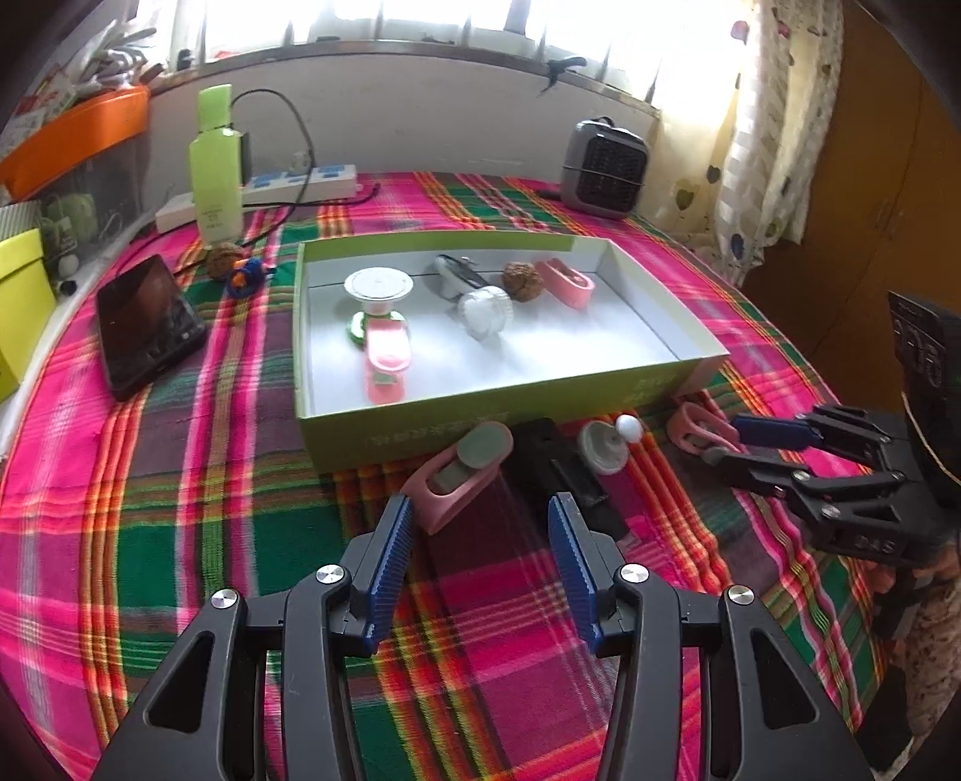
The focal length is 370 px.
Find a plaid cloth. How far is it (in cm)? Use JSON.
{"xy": [188, 489], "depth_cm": 12.0}
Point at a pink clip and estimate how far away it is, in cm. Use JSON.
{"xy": [695, 429], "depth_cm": 17.9}
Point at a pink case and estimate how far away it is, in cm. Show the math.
Pixel: (385, 337)
Opposite edges: (365, 360), (409, 360)
Apparent size = 409 - 365 = 44 px
Actual size ≈ 1.9 cm
Depth = focal length * actual size / apparent size = 370 * 1.9 / 44 = 16.0 cm
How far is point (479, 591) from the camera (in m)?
0.122
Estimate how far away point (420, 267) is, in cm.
23.7
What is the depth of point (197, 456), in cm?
13.1
